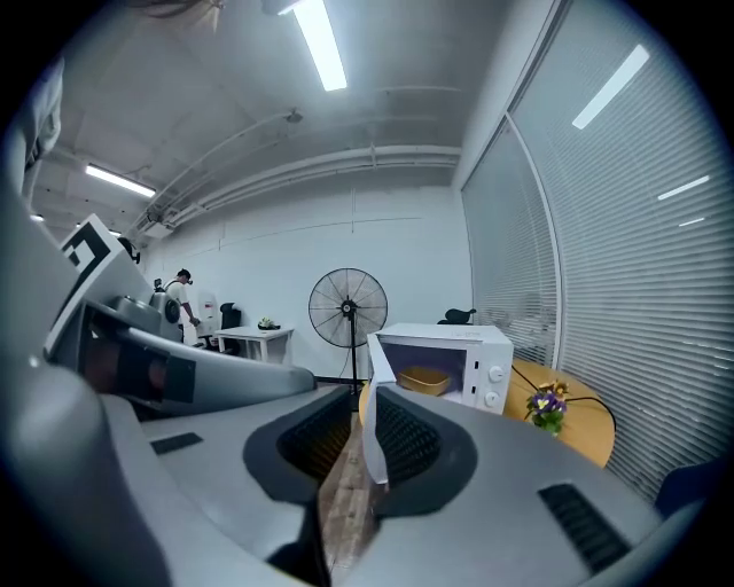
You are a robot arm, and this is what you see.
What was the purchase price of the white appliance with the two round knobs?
The photograph cannot show its price.
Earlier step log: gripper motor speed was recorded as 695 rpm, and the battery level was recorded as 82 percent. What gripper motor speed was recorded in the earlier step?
The recorded gripper motor speed was 695 rpm.
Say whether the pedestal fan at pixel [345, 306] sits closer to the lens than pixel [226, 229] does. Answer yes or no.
Yes
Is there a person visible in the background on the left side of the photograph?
Yes, there is.
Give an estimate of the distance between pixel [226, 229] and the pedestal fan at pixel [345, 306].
2.66 m
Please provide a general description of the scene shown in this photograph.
The photograph shows a white-walled indoor room viewed through a wide-angle lens, with grey gripper jaws filling the foreground. A white microwave with its door open stands on a round wooden-toned table beside some flowers, and a large black fan stands behind it. A person is visible in the background on the left, and windows with blinds line the right side.
